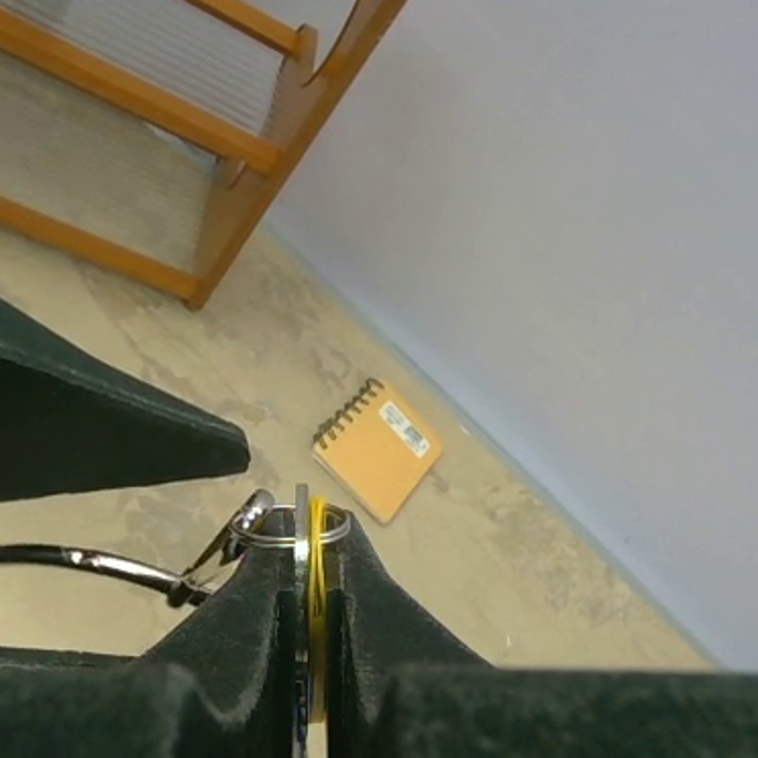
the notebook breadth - 3 inches
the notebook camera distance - 25 inches
